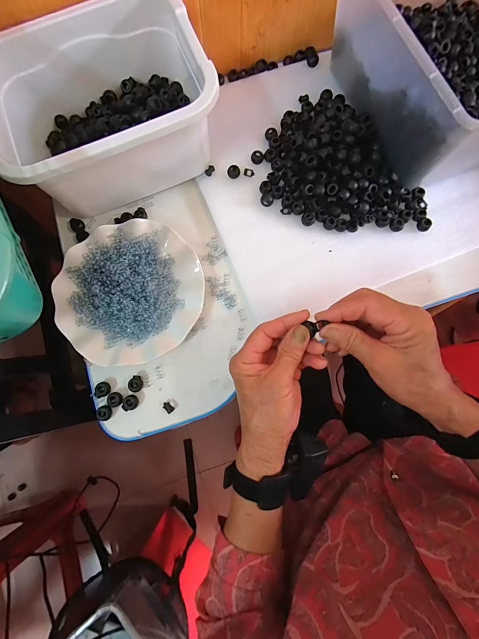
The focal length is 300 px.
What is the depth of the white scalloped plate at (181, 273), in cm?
38.0
